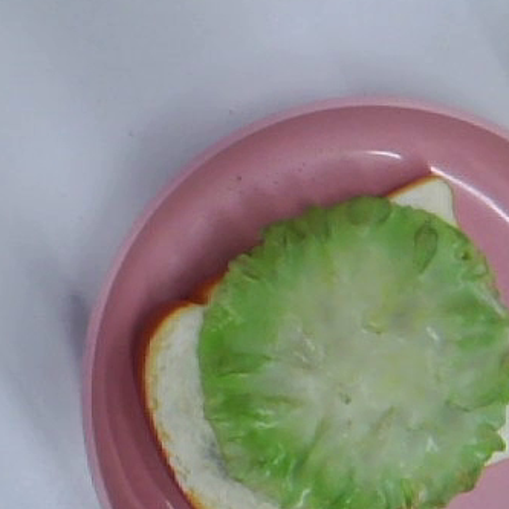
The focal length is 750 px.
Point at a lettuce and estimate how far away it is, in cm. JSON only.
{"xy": [361, 355], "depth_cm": 26.0}
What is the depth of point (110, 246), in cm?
28.1
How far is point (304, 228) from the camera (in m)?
0.262
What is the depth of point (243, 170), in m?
0.268
